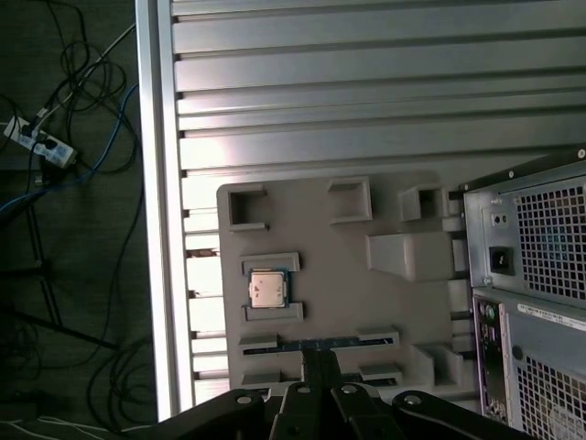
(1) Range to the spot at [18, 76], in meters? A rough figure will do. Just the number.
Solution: 1.21
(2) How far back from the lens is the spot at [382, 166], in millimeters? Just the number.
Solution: 364
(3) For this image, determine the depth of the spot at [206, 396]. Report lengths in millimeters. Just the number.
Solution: 352
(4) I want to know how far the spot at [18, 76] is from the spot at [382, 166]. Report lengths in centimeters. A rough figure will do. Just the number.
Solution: 139
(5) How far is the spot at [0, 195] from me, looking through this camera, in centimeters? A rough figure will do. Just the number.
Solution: 116
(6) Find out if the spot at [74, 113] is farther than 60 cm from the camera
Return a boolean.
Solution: true
